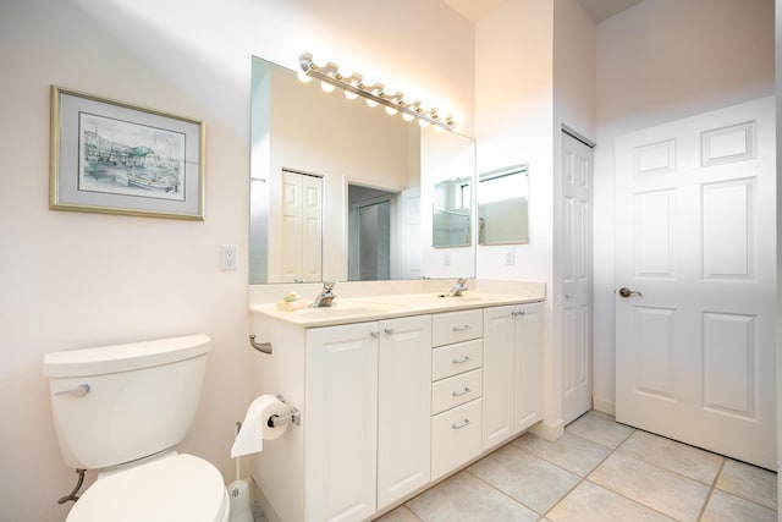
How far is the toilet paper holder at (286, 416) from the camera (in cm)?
112.7
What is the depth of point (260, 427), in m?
1.101
